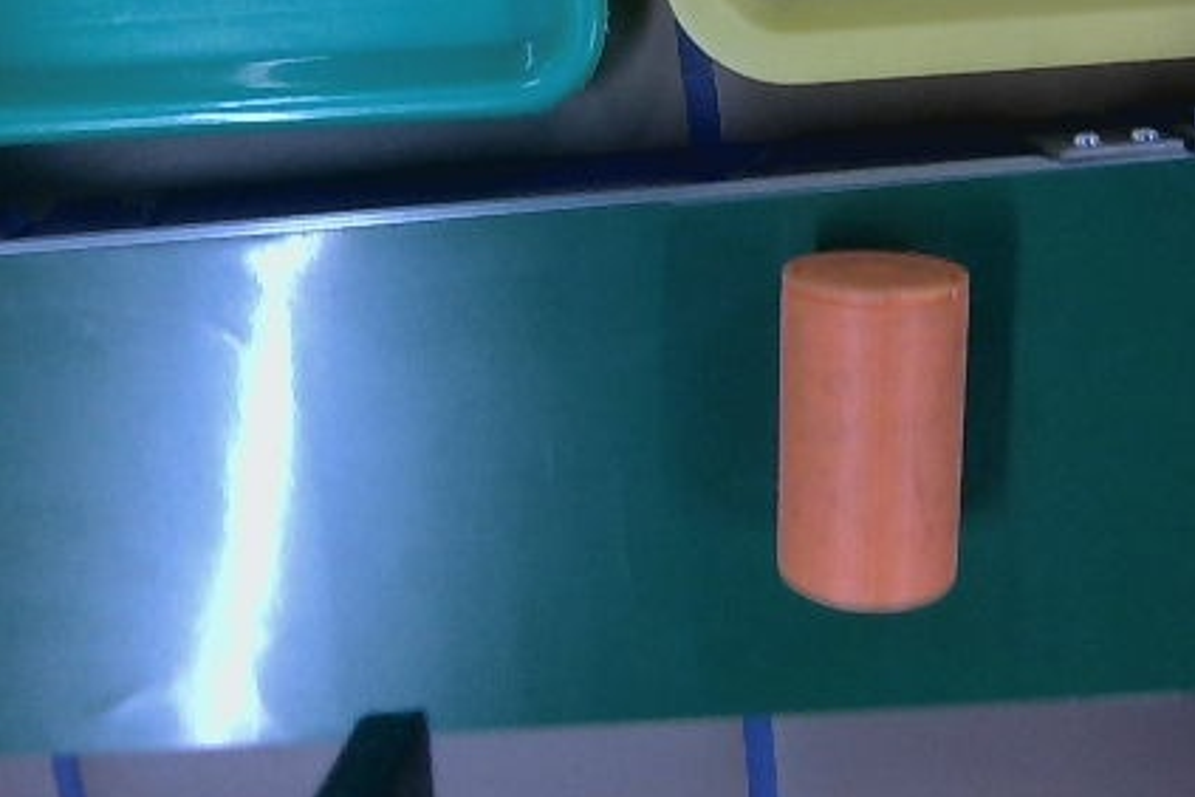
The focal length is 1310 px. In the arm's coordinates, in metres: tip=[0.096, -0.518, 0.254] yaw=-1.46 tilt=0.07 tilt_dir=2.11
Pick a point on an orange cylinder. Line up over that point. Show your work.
Orange cylinder: pixel (874, 317)
Going straight down, the gripper lands at: (822, 417)
Offset right in the picture ≈ 0.012 m
Offset up in the picture ≈ 0.025 m
Picture right, in the arm's axes = (cos(yaw), sin(yaw)) = (cos(-1.46), sin(-1.46)) = (0.111, -0.994)
Picture up, in the arm's axes = (-sin(yaw), cos(yaw)) = (0.994, 0.111)
Move = offset right × picture right + offset up × picture up = 0.012 × (0.111, -0.994) + 0.025 × (0.994, 0.111) = (0.026, -0.009) m
New position = tip + move = (0.096, -0.518) + (0.026, -0.009) = (0.122, -0.527) m
Distance to move = √(0.026² + (-0.009)²) = 0.028 m
Lined up already (within 0.02 m)? 0.028 ≥ 0.02, so no
